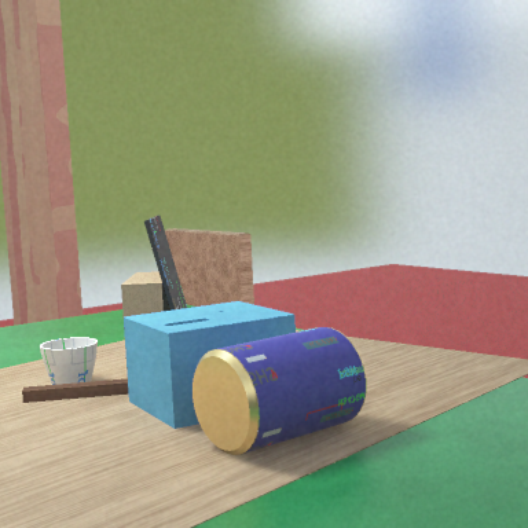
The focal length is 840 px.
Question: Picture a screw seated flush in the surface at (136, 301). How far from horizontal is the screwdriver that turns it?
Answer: 0 degrees

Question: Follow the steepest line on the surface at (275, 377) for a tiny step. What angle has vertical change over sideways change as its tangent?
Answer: 59 degrees

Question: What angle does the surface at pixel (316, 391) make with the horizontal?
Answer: 84 degrees

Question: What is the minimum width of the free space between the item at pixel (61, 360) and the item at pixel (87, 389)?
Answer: 14 millimetres

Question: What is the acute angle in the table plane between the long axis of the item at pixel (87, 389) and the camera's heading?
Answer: 79 degrees

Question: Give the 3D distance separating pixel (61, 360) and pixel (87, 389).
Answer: 42 millimetres

